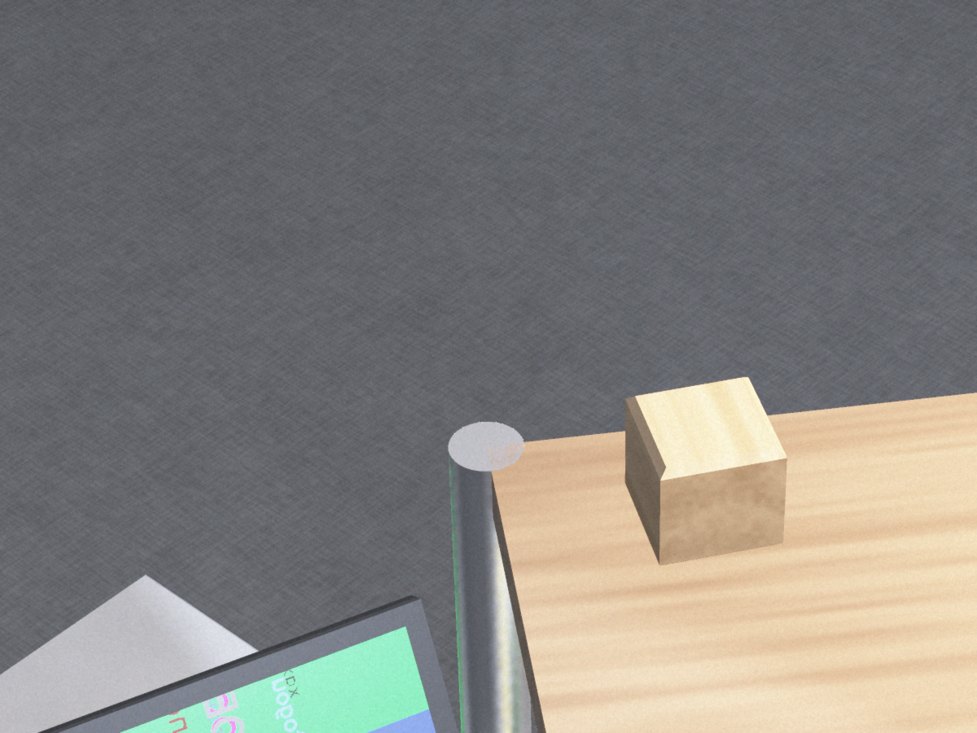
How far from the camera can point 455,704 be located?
230.8cm

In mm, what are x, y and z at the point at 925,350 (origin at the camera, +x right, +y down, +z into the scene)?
(373, -14, 2622)

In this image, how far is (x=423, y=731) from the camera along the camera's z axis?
1.177 m

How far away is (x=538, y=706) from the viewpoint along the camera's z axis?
0.530m

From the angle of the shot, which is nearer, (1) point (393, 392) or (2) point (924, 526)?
(2) point (924, 526)

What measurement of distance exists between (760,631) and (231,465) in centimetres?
200.7

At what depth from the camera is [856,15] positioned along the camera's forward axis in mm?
3032

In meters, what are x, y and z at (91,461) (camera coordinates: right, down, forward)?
(-0.328, 0.078, 2.538)

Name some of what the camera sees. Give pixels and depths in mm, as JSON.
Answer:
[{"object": "cube", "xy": [705, 471], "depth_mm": 539}]

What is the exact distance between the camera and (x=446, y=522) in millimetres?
2468

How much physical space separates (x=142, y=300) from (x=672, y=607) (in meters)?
2.190

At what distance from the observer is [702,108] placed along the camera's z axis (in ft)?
9.558

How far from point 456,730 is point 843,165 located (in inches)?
67.64

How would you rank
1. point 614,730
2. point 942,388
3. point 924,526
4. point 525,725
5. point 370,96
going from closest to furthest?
point 614,730 → point 924,526 → point 525,725 → point 942,388 → point 370,96

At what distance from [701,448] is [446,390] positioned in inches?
80.95

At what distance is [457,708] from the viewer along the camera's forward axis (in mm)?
2305

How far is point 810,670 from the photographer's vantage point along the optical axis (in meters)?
0.531
